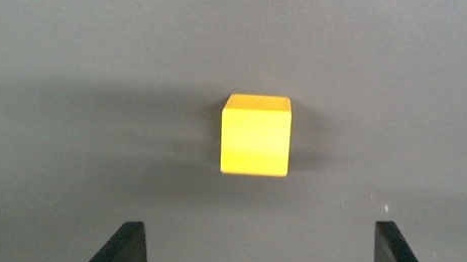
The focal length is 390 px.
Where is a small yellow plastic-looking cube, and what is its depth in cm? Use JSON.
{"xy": [256, 121], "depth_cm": 28.1}
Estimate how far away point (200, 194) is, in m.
0.348
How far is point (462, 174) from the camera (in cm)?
34.4
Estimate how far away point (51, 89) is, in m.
0.328
